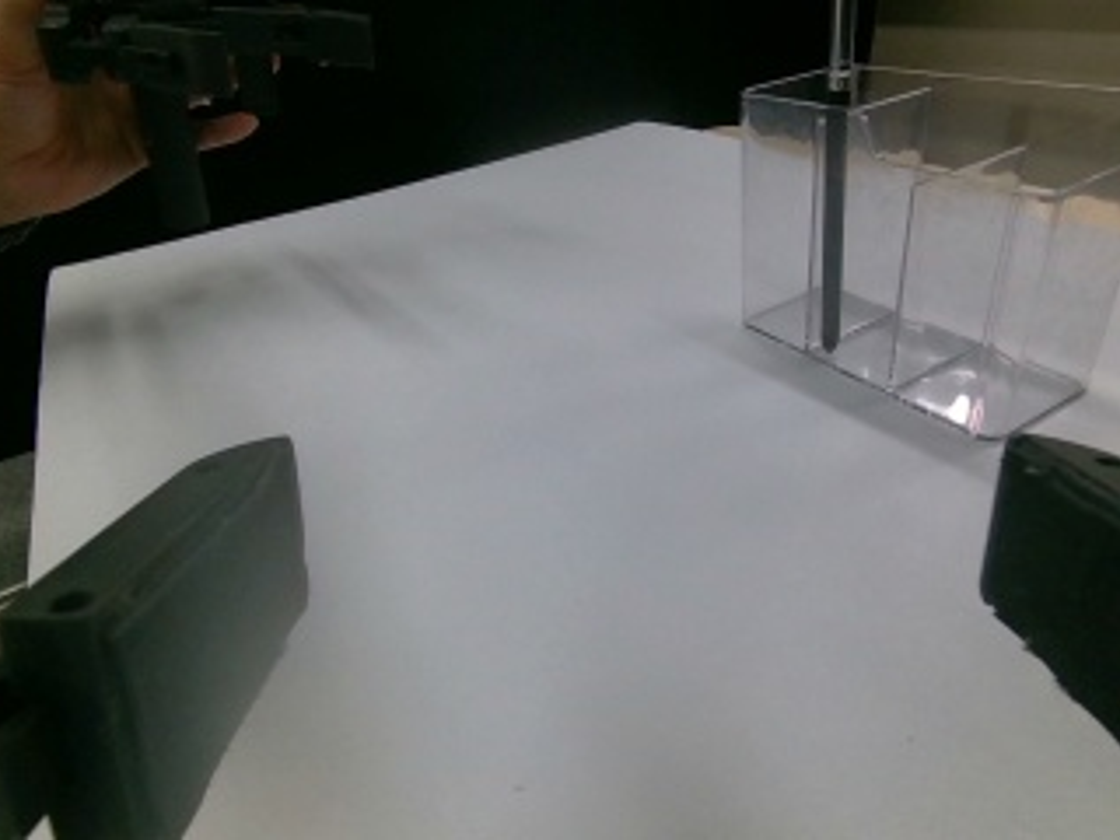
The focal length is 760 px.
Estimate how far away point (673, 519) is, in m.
0.24
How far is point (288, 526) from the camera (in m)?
0.09
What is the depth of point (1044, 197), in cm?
20.7
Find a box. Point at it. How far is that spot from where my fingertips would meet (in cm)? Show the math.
Where the fingertips would meet: at (636, 463), depth ≈ 11.2 cm
Box: at (943, 236), depth ≈ 23.6 cm
Ahead = object depth − fingertip depth = 23.6 − 11.2 = 12.4 cm
Right of the fingertips ≈ 10.5 cm
Down from the fingertips ≈ -6.4 cm
Total distance = √(ahead² + right² + down²) = √(12.4² + 10.5² + (-6.4)²) = 17.5 cm
